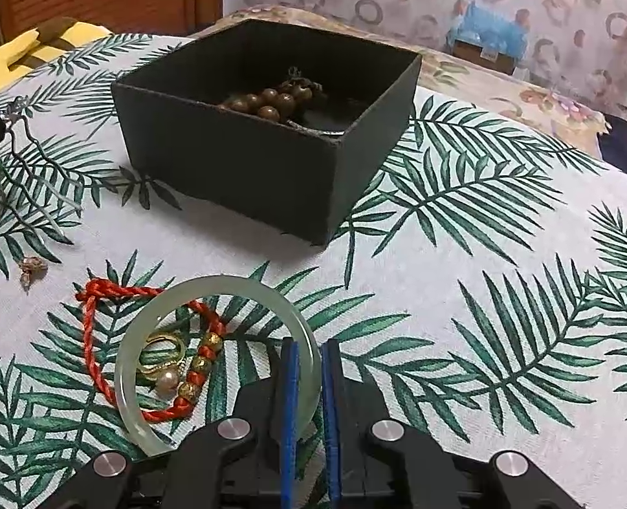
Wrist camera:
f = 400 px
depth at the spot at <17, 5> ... 23.0 inches.
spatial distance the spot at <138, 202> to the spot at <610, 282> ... 10.4 inches.
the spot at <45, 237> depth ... 6.9 inches.
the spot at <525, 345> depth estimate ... 6.0 inches.
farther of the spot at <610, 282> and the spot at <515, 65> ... The spot at <515, 65>.
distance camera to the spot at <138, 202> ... 7.7 inches.
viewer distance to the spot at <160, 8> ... 40.8 inches.
